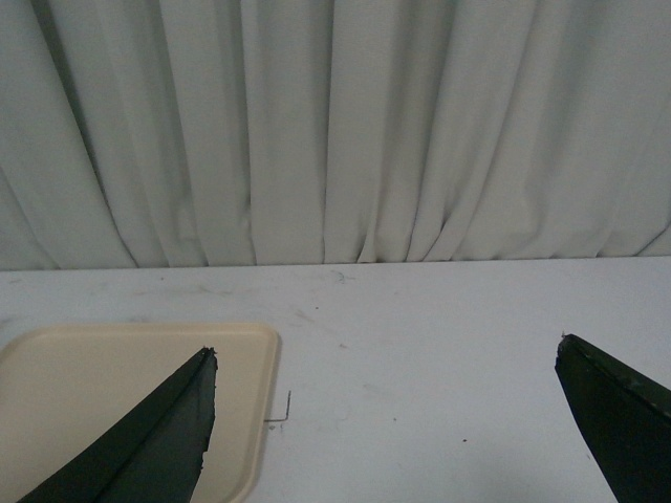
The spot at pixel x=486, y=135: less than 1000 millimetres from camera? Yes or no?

yes

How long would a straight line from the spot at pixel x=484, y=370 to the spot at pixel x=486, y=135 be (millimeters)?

268 millimetres

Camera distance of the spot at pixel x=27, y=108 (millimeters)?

465 millimetres

